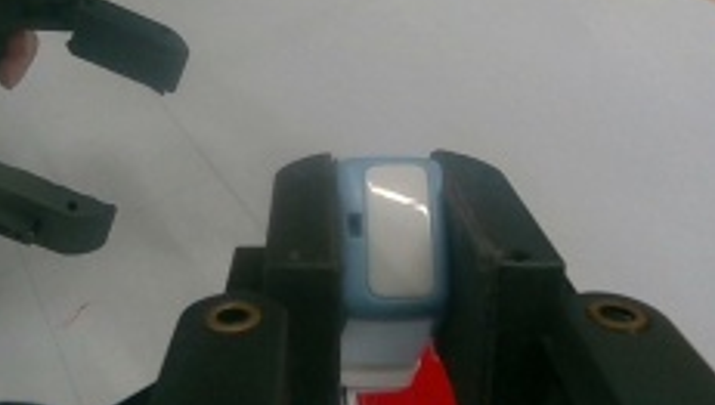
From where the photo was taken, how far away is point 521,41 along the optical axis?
376 mm

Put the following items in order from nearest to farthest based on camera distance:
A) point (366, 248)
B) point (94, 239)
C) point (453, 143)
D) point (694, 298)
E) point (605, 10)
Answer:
point (366, 248)
point (94, 239)
point (694, 298)
point (453, 143)
point (605, 10)

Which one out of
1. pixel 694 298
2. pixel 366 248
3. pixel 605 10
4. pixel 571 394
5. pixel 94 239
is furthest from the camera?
pixel 605 10

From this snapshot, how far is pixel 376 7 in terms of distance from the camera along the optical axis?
1.345 feet

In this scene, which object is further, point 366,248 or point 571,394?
point 366,248

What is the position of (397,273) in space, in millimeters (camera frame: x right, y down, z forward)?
(5, 9, 88)

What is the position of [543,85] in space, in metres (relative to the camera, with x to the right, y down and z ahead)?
(0.095, -0.061, 0.347)

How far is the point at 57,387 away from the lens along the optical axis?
0.237m

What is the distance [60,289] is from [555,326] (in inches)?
9.50

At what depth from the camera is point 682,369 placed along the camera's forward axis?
6.4 cm

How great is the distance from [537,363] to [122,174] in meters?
0.273

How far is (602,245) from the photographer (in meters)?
0.269

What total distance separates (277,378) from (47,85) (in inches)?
14.28

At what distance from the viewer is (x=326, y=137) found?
0.326 metres

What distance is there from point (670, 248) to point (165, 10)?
0.322 metres

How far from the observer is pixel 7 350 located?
0.248m

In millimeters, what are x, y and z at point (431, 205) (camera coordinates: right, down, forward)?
(10, 0, 92)

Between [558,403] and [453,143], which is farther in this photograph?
[453,143]

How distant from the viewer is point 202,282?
26.8 centimetres

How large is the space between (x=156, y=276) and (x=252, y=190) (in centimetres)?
5.9

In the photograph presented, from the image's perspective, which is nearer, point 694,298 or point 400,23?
point 694,298

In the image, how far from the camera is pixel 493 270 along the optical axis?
75 mm
